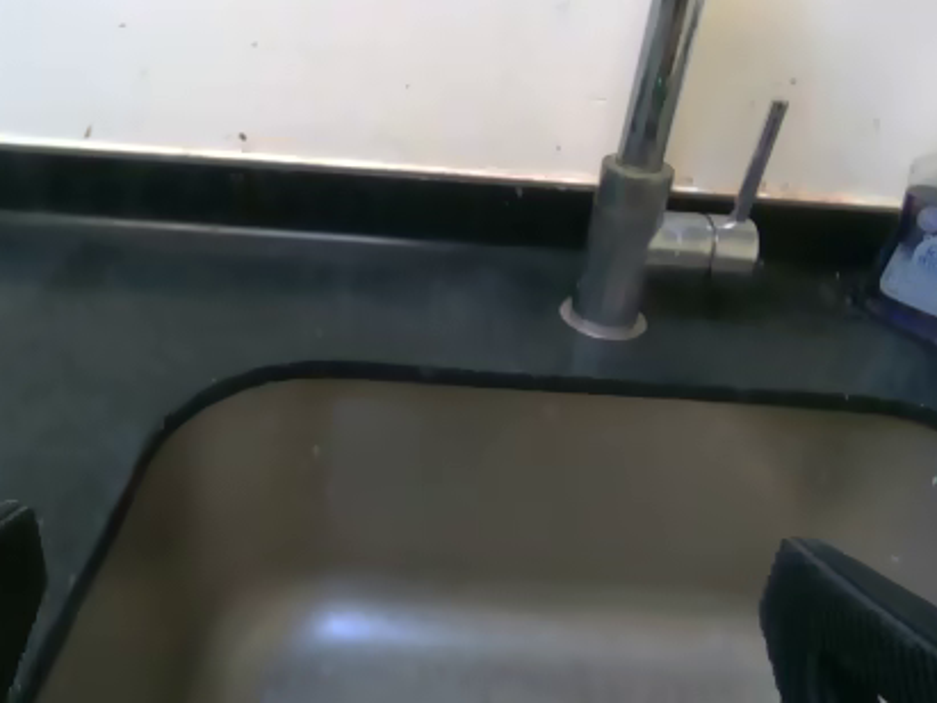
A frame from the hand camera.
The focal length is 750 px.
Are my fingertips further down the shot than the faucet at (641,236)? yes
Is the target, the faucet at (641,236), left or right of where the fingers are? right
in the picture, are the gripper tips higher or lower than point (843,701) higher
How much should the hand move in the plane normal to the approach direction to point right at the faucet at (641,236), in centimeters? right 11.9 centimeters, down 7.9 centimeters
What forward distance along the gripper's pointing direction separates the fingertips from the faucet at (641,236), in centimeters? 29.0 centimeters
